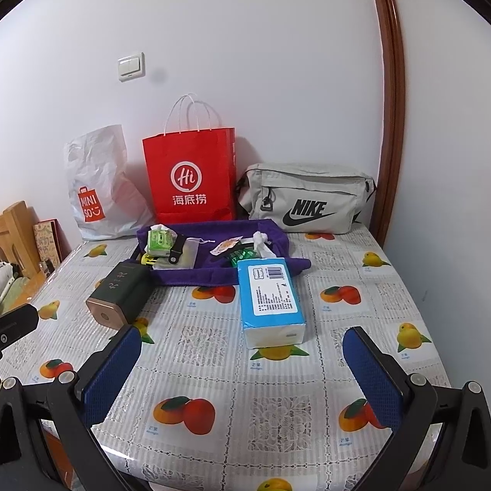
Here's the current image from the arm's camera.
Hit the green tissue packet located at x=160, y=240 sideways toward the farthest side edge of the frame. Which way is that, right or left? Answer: right
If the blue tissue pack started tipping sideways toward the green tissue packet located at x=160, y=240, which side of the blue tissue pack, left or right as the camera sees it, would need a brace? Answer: left
